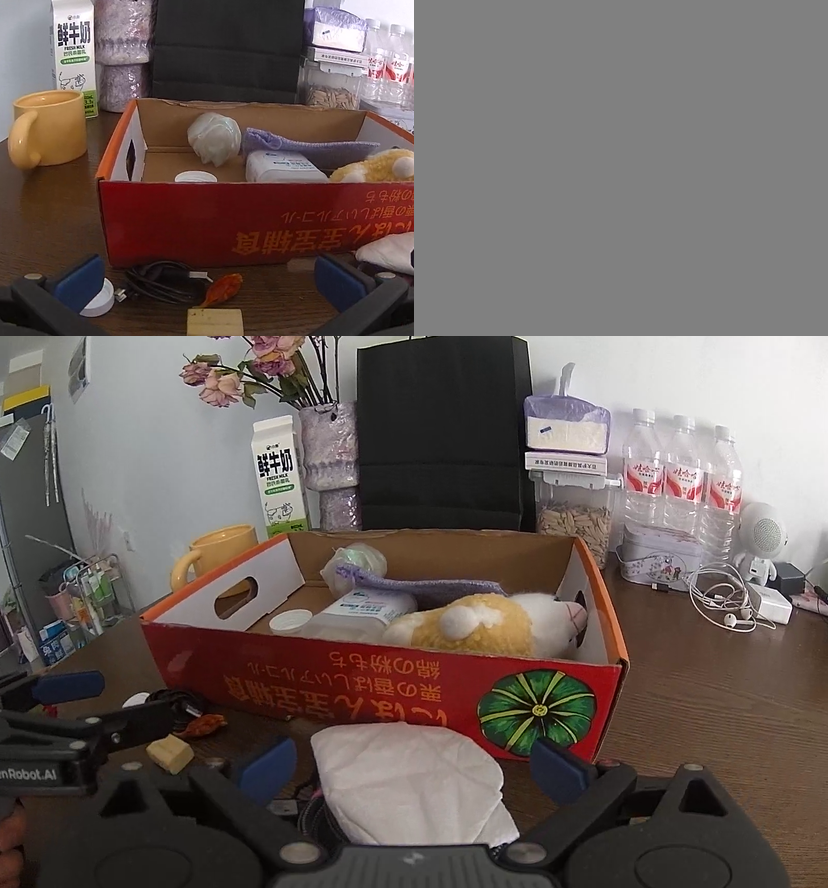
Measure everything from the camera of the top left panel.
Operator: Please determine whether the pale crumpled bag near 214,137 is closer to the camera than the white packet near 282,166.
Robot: No.
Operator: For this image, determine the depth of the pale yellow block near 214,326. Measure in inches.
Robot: About 6.5 in.
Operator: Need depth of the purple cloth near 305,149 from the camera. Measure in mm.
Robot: 321 mm or so.
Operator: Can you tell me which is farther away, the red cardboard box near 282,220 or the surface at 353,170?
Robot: The surface at 353,170 is more distant.
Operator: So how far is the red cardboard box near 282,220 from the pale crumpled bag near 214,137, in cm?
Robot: Straight line: 17.1 cm.
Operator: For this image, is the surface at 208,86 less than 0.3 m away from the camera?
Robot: No.
